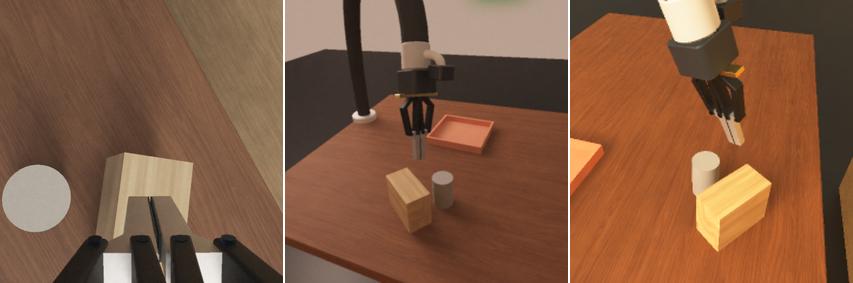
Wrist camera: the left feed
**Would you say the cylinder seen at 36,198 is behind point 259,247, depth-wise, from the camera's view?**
no

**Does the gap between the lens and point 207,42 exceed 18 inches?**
yes

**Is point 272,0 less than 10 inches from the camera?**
no

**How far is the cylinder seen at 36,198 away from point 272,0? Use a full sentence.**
The estimated distance from point 272,0 to the cylinder seen at 36,198 is 22.6 inches.

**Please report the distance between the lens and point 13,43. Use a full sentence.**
Point 13,43 lies at roughly 11.3 inches from the camera.

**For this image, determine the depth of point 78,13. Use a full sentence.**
Point 78,13 has a depth from the camera of 12.1 inches.

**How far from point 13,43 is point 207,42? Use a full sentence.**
distance from point 207,42 to point 13,43 is roughly 24.2 inches

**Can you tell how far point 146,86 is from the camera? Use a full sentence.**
Point 146,86 lies at roughly 12.5 inches from the camera.

